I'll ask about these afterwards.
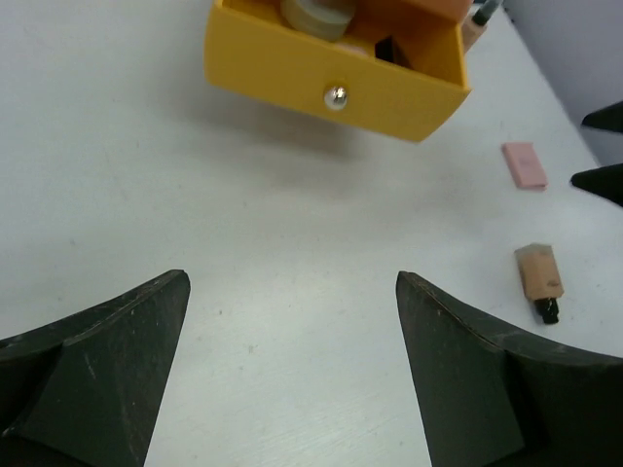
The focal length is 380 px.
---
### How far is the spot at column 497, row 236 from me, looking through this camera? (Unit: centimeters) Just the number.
51.1

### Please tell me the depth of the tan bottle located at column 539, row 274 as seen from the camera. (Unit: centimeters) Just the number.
47.4

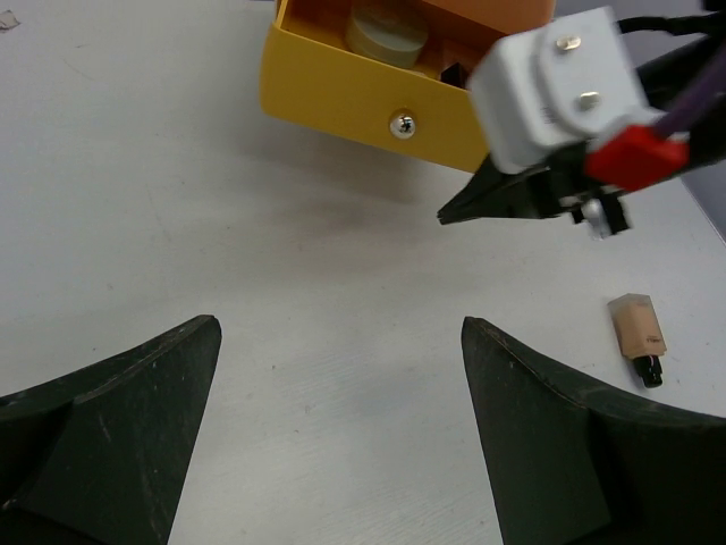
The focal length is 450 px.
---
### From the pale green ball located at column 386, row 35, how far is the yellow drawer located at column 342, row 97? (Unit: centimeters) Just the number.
10.6

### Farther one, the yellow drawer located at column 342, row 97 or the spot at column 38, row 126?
spot at column 38, row 126

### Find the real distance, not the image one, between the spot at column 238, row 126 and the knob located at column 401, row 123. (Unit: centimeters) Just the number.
20.6

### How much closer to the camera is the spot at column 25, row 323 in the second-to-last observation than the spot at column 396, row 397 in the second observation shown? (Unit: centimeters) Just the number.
8.2

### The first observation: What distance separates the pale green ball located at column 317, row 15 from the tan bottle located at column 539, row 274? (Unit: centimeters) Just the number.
39.9

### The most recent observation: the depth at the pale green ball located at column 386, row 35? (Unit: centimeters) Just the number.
39.7

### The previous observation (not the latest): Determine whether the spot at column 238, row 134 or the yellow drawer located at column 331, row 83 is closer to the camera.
yellow drawer located at column 331, row 83

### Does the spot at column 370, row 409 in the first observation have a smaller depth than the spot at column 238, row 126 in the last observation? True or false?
true

